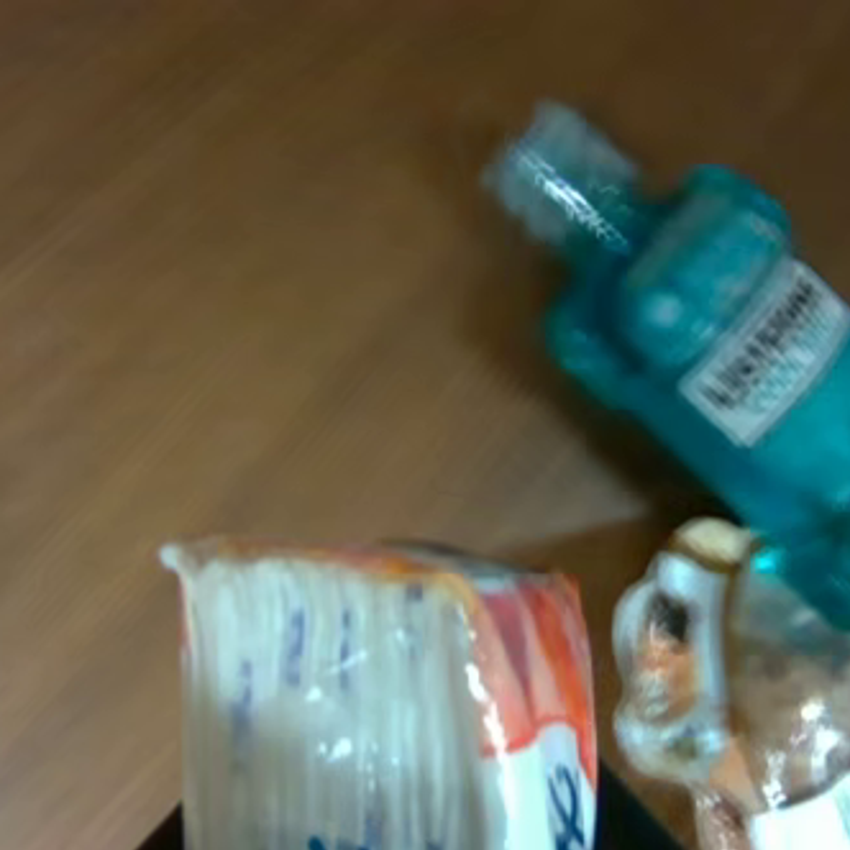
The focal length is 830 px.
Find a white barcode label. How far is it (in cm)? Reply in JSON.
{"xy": [771, 354], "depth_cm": 21.6}
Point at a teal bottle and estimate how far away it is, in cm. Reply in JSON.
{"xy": [710, 341], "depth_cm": 21.3}
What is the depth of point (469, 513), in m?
0.24
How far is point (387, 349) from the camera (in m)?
0.24
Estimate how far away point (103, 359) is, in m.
0.22
